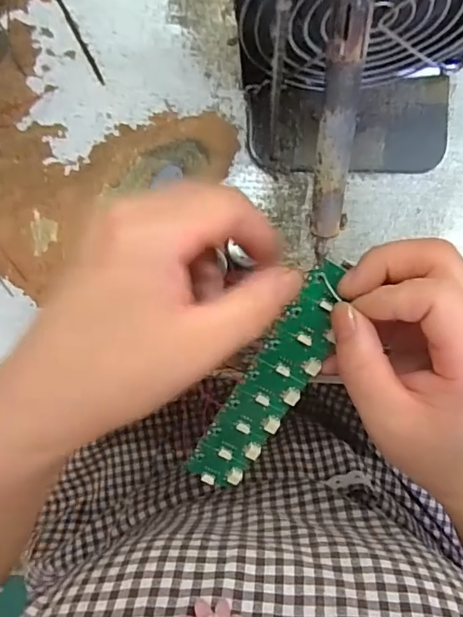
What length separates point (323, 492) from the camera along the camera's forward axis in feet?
1.045

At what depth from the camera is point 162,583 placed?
217 mm

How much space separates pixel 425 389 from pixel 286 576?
11.7cm

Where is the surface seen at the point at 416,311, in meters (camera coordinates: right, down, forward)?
(0.075, 0.002, 0.191)

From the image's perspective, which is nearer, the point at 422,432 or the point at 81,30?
the point at 422,432

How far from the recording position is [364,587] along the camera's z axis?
217 mm

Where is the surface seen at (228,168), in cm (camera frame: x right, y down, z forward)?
(0.1, -7.6, 28.6)

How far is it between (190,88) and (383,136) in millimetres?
110

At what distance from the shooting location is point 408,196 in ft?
0.912

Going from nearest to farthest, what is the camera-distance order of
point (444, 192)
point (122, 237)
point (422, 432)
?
point (122, 237)
point (422, 432)
point (444, 192)

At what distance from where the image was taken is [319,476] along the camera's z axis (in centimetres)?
38.9

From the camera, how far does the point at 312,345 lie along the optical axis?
0.234 metres

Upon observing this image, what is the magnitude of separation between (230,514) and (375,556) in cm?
9.9

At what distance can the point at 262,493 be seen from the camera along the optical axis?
13.15 inches

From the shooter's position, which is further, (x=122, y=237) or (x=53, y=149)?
(x=53, y=149)

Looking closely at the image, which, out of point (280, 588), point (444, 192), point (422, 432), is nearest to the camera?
point (422, 432)

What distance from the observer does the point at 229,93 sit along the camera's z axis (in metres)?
0.289

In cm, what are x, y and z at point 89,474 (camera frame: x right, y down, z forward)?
(-13.4, 16.3, 46.3)

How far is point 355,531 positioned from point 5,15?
0.349 metres

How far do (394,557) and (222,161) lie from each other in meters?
0.238

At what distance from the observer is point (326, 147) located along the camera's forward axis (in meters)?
0.174

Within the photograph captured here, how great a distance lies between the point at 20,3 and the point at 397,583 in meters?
0.363

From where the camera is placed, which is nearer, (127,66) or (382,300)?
(382,300)
